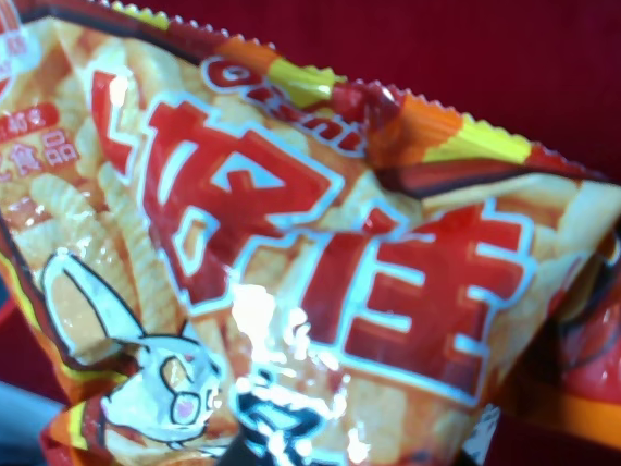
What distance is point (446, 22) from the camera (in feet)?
0.800

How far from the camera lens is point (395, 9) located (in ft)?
0.813

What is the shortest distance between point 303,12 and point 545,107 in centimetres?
9.8

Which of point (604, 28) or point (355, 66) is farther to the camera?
point (355, 66)

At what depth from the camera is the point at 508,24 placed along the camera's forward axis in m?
0.238

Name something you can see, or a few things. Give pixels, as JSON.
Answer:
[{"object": "bag", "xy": [319, 265]}]

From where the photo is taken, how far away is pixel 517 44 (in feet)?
0.785

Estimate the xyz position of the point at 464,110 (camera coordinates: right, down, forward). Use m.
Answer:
(0.059, -0.046, 0.250)

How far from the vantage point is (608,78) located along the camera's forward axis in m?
0.234

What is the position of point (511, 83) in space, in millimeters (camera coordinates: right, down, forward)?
(74, -55, 243)

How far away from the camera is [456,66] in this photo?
9.73 inches

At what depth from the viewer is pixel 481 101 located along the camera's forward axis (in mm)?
248

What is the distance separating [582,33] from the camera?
23.2 centimetres

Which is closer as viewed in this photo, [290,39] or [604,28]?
[604,28]

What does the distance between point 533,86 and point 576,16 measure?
0.087ft

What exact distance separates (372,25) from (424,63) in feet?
0.081
